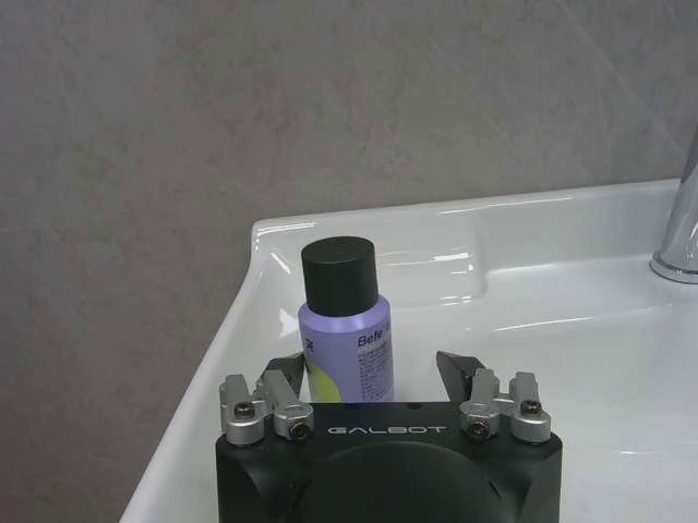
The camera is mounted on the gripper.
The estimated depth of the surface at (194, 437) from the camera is 0.21 metres.
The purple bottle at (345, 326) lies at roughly 0.19 metres from the camera.
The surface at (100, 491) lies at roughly 0.61 metres from the camera.
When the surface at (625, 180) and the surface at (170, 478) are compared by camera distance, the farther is the surface at (625, 180).
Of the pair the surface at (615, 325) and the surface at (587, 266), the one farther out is the surface at (587, 266).
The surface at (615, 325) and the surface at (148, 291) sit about 0.46 metres from each other.
